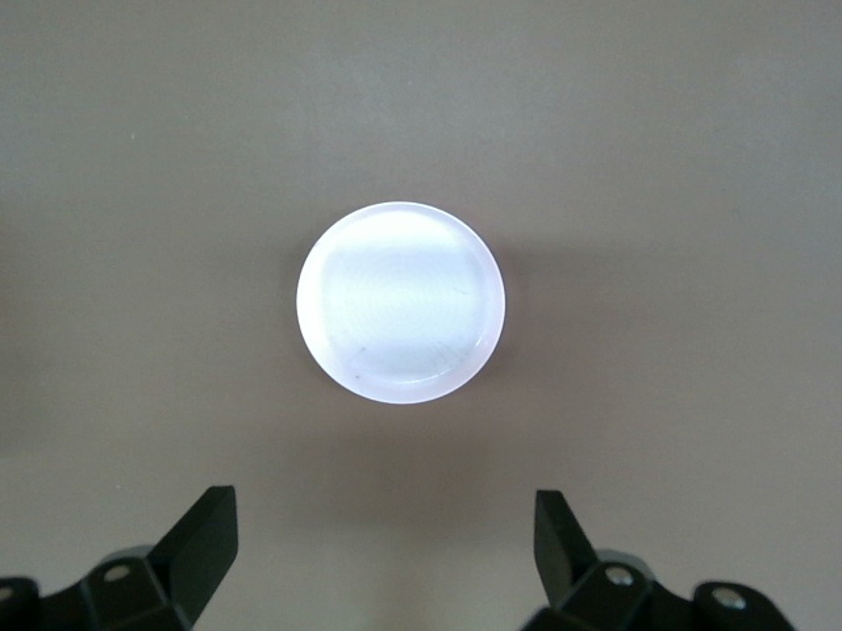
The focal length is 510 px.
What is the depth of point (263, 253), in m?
0.458
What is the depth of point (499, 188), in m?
0.442
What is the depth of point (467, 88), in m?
0.421
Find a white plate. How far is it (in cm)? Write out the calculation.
Pixel: (401, 299)
Opposite edges: (297, 303), (504, 303)
Span in pixels = 504 − 297 = 207 px
Actual span ≈ 18.4 cm
Depth = focal length × actual span ÷ span in pixels = 510 × 18.4 ÷ 207 = 45.3 cm
